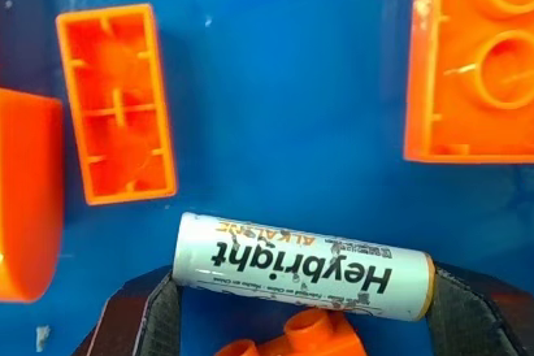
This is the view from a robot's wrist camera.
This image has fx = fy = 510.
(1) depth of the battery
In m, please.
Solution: ~0.09 m.
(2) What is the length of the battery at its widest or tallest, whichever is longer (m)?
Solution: ~0.05 m.
